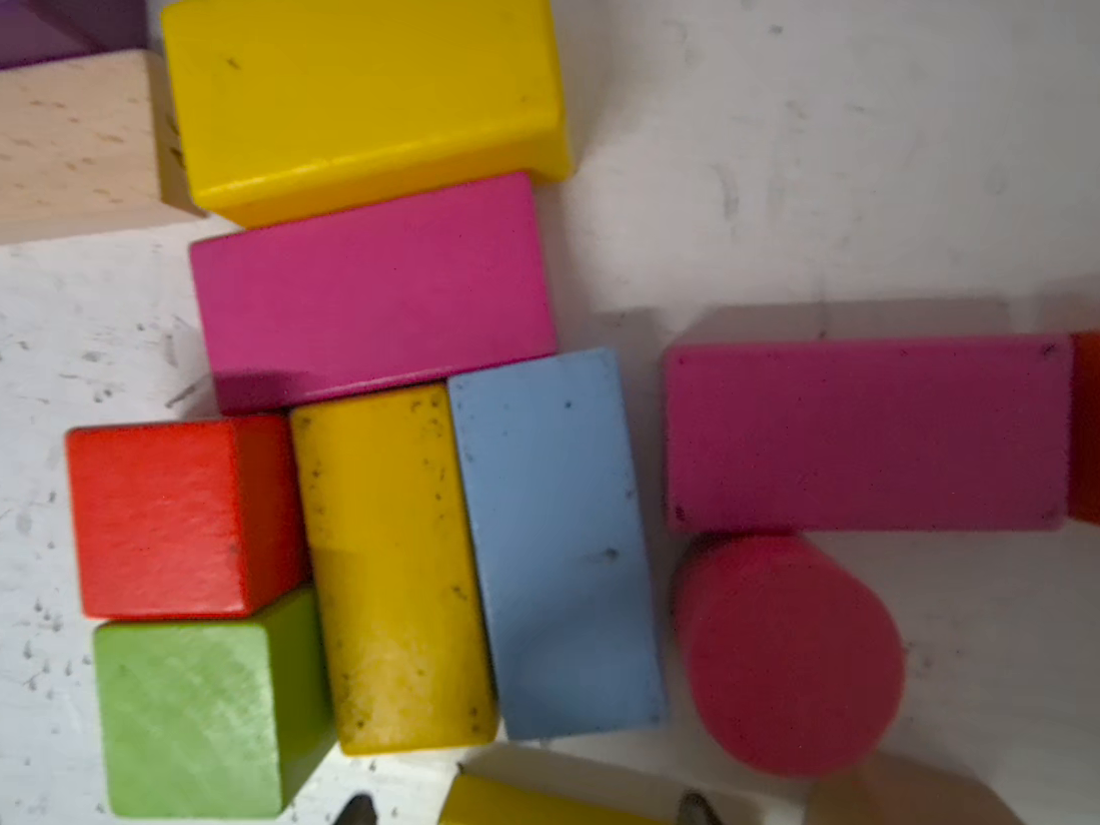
gripper aperture needed for the blue block at (541, 413)?
a) 0.7 centimetres
b) 0.4 centimetres
c) 1.4 centimetres
d) 2.8 centimetres
d)
In three-dimensional space, how far apart are the yellow block at (361, 74) and the blue block at (541, 413)?
a) 3.3 centimetres
b) 5.4 centimetres
c) 2.0 centimetres
d) 8.9 centimetres
b)
I'm curious how long the blue block at (541, 413) is.
a) 27.2 centimetres
b) 12.7 centimetres
c) 5.9 centimetres
c)
